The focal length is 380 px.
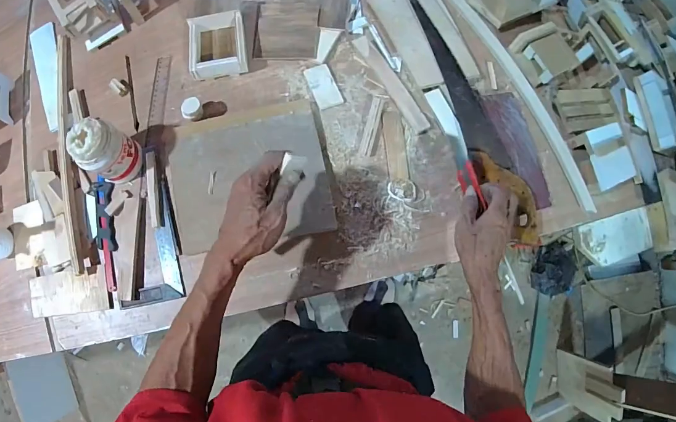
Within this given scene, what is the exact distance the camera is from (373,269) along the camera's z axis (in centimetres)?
57.4

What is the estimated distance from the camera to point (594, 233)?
2.052 feet

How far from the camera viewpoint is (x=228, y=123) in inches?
22.58

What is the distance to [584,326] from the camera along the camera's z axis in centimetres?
142.6

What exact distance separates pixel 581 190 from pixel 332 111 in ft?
1.576

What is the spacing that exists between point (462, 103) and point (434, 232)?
219 millimetres

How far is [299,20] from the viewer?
610mm

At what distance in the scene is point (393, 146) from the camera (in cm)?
60.2

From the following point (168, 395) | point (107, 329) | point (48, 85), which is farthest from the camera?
point (48, 85)

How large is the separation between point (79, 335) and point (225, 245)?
1.255 ft

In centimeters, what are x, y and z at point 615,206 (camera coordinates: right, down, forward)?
(57.3, -3.8, 62.3)

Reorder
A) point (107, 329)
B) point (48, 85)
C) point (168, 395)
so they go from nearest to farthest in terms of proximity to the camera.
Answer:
point (168, 395)
point (107, 329)
point (48, 85)

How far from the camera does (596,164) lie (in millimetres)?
568

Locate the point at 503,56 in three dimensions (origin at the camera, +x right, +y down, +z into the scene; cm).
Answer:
(33.0, -30.3, 64.4)

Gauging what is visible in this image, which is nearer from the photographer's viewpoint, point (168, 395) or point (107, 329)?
point (168, 395)

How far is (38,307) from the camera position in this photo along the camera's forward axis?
19.85 inches

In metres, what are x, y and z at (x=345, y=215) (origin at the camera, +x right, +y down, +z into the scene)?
(0.011, 0.006, 0.581)

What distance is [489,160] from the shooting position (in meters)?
0.577

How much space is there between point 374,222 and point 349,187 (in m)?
0.065

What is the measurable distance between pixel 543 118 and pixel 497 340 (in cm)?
44.2

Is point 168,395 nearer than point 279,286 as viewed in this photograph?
Yes

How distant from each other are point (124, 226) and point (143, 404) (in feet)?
1.084
